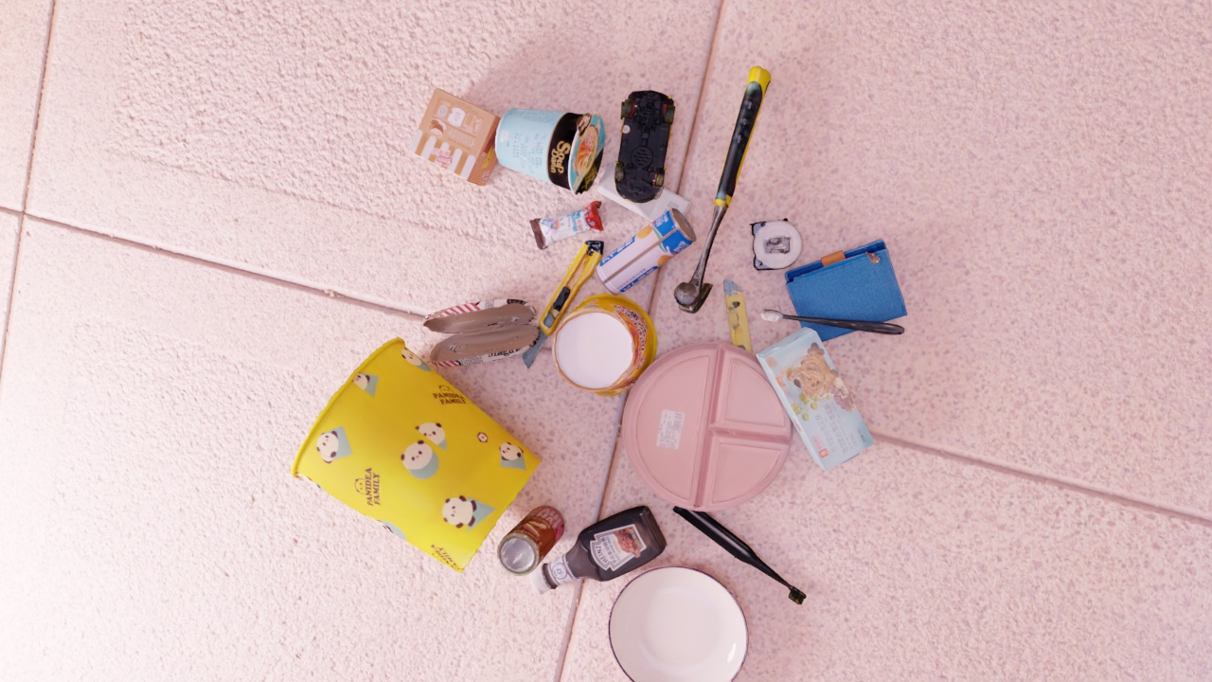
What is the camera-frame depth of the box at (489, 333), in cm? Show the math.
Opposite edges: (429, 352), (540, 335)
Real span across the view ≈ 15.5 cm
Span in the image = √((540 - 429)² + (352 - 335)²) = 112 px
Focal length ≈ 870 px
Depth = focal length · real span / span in the image = 870 · 15.5 / 112 = 120.4 cm
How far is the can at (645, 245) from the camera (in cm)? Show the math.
Opposite edges: (602, 283), (688, 221)
Real span across the view ≈ 14.0 cm
Span in the image = √((688 - 602)² + (283 - 221)²) = 106 px
Depth = focal length · real span / span in the image = 870 · 14.0 / 106 = 114.9 cm
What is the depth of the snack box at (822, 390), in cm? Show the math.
Opposite edges: (783, 338), (850, 459)
Real span across the view ≈ 17.7 cm
Span in the image = √((850 - 783)² + (459 - 338)²) = 138 px
Depth = focal length · real span / span in the image = 870 · 17.7 / 138 = 111.6 cm
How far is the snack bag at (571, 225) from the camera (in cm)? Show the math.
Opposite edges: (533, 235), (599, 215)
Real span across the view ≈ 9.4 cm
Span in the image = √((599 - 533)² + (235 - 215)²) = 69 px
Depth = focal length · real span / span in the image = 870 · 9.4 / 69 = 118.5 cm
